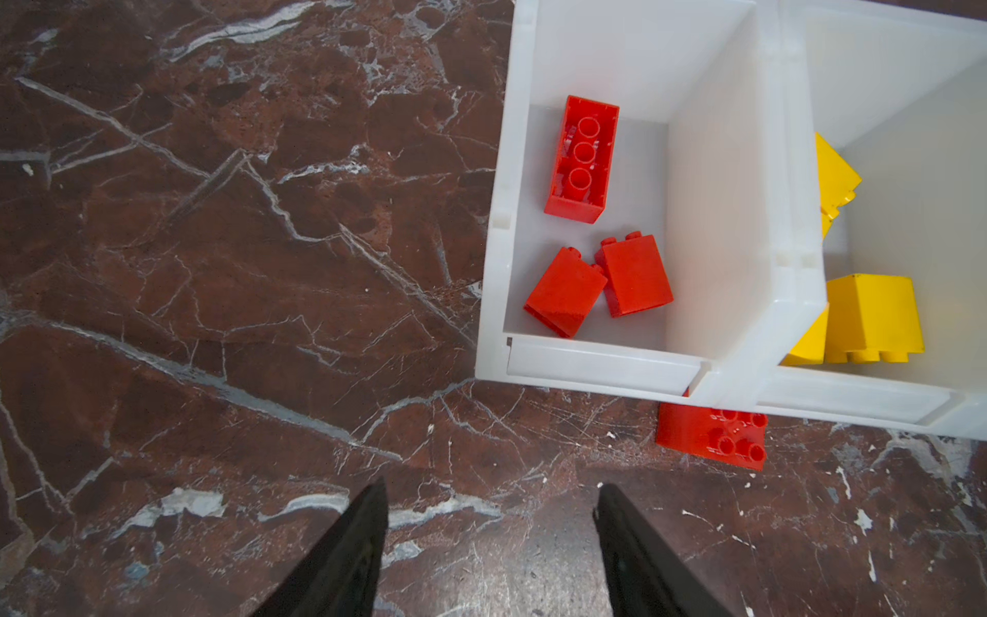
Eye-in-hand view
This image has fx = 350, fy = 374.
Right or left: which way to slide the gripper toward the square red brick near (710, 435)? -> right
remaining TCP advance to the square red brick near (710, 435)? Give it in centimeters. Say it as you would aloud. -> seven centimetres
